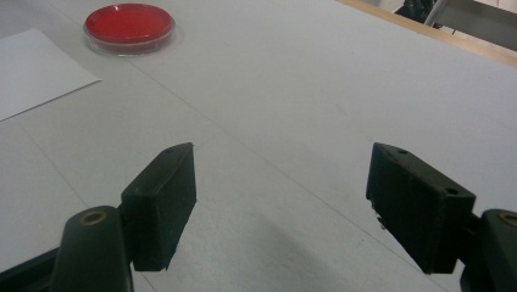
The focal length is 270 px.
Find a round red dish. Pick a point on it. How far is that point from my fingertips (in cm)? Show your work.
Where the fingertips would meet: at (278, 166), depth ≈ 11.2 cm
Round red dish: at (128, 27), depth ≈ 24.0 cm
Ahead = object depth − fingertip depth = 24.0 − 11.2 = 12.8 cm
Right of the fingertips ≈ -12.6 cm
Down from the fingertips ≈ -11.7 cm
Total distance = √(ahead² + right² + down²) = √(12.8² + (-12.6)² + (-11.7)²) = 21.4 cm
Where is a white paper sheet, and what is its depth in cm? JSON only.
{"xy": [40, 73], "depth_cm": 20.3}
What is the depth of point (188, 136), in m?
0.176
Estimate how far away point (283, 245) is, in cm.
13.4
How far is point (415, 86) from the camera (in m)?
0.247
